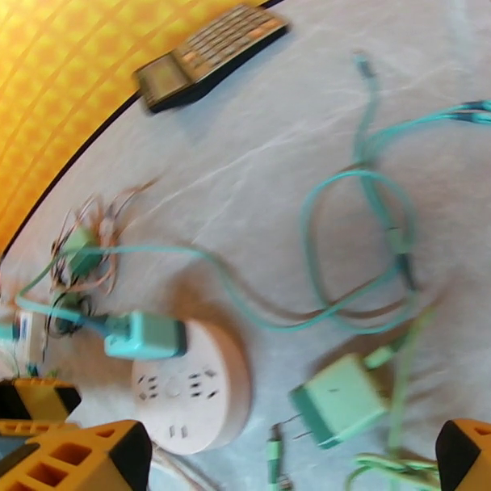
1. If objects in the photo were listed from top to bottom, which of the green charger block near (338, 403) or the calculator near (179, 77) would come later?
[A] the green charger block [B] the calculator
[A] the green charger block
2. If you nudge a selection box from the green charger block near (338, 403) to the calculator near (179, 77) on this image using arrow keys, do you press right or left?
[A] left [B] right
[A] left
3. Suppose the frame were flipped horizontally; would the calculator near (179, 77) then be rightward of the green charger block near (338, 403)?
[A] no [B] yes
[B] yes
